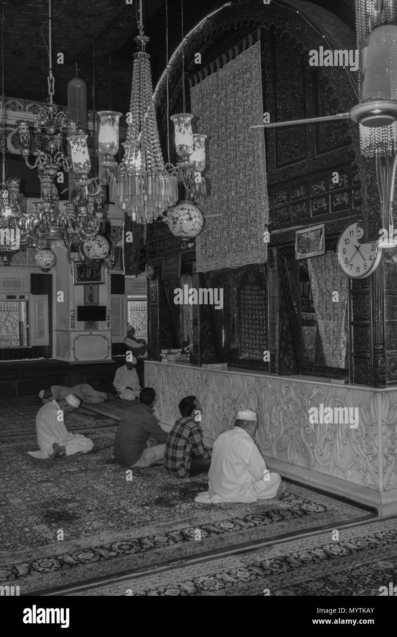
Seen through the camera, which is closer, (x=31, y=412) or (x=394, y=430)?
(x=394, y=430)

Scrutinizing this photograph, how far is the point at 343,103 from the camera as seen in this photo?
4.23m

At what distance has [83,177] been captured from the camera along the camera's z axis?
462 centimetres

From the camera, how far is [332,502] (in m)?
4.01

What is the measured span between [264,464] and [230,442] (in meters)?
0.34

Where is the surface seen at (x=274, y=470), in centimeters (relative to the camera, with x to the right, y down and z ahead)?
(68, 135, 491)

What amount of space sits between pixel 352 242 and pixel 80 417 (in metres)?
5.21

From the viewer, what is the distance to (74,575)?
2885 mm

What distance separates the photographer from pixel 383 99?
196cm

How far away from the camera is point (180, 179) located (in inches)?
149

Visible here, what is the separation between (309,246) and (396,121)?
232cm

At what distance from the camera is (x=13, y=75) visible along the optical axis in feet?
26.2

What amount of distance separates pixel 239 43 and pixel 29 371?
6.61 metres

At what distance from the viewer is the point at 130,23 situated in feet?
21.4

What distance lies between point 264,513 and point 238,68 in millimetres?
4131

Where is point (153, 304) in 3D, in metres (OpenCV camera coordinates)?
(-0.61, -0.19, 7.46)

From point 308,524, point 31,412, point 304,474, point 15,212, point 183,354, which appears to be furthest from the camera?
point 31,412

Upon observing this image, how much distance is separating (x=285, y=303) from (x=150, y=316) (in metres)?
2.83

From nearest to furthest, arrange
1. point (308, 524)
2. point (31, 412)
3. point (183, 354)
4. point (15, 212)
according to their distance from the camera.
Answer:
point (308, 524) < point (15, 212) < point (183, 354) < point (31, 412)

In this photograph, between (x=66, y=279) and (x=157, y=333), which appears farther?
(x=66, y=279)

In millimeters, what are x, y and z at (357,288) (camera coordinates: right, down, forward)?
(1197, -223, 4160)

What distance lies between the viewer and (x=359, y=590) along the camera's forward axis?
2.66 m
